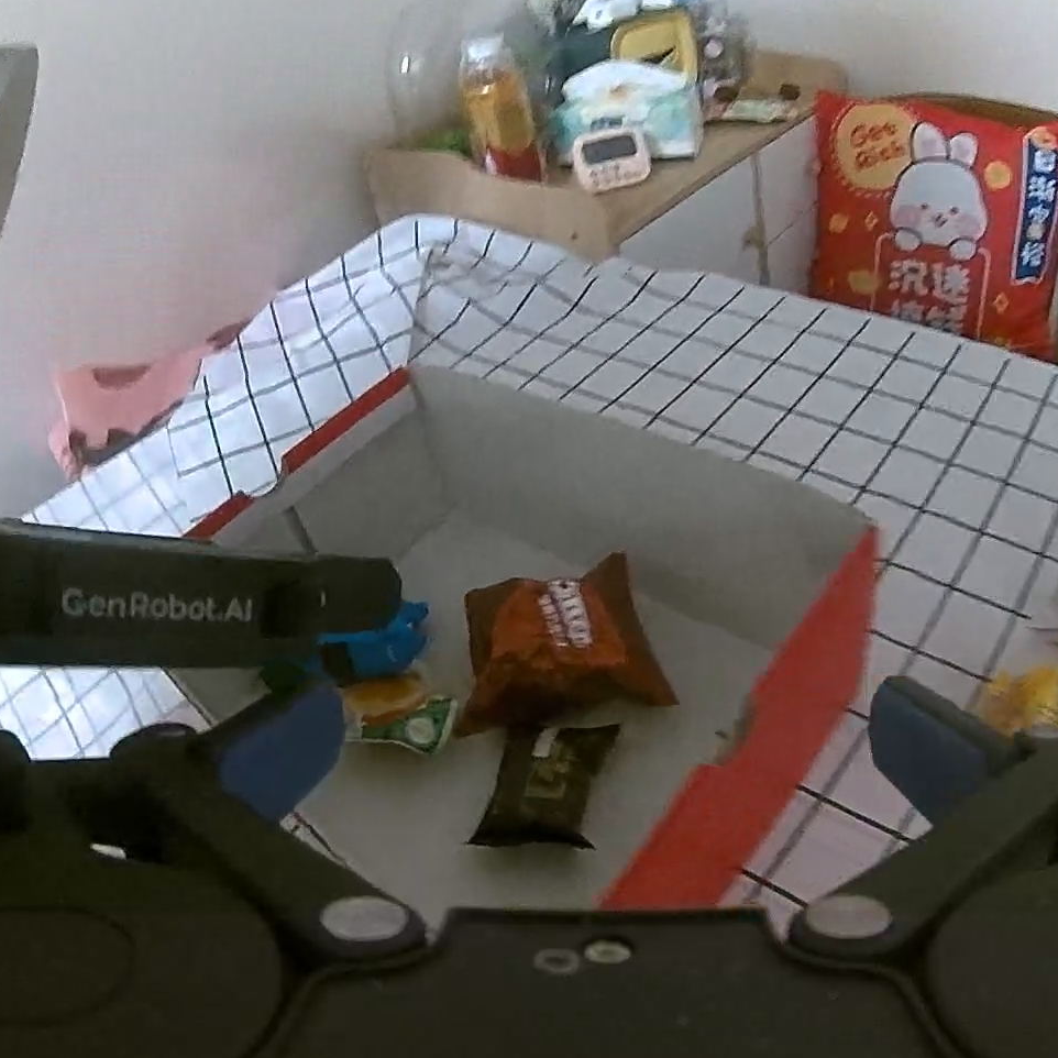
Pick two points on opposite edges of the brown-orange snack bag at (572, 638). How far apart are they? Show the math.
Actual span ~ 8.3 cm
Edge pixels: (470, 653), (642, 629)
Span in pixels = sqrt((642 - 470)**2 + (653 - 629)**2) = 174 px
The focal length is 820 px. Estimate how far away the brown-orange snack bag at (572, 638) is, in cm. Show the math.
Depth = focal length * actual span / span in pixels = 820 * 8.3 / 174 = 39.1 cm
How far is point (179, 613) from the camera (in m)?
0.122
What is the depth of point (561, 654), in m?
0.359
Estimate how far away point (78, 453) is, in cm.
59.6
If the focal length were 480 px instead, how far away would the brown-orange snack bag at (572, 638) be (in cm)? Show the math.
Depth = focal length * actual span / span in pixels = 480 * 8.3 / 174 = 22.9 cm
